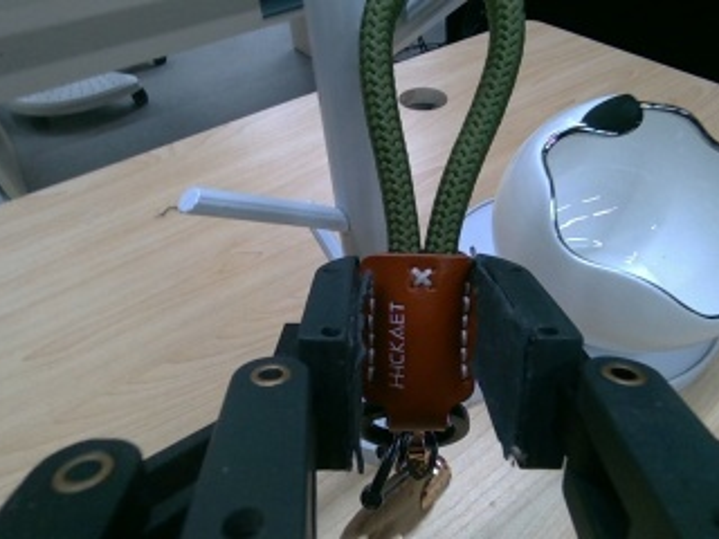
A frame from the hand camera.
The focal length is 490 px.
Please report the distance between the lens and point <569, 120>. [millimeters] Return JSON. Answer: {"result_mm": 234}
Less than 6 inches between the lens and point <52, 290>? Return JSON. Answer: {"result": false}
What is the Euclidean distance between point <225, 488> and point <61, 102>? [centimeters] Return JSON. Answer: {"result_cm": 196.3}
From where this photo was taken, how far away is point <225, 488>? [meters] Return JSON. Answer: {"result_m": 0.052}
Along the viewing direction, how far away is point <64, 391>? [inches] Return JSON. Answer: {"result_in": 10.8}
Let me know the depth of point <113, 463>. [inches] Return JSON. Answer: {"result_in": 2.3}
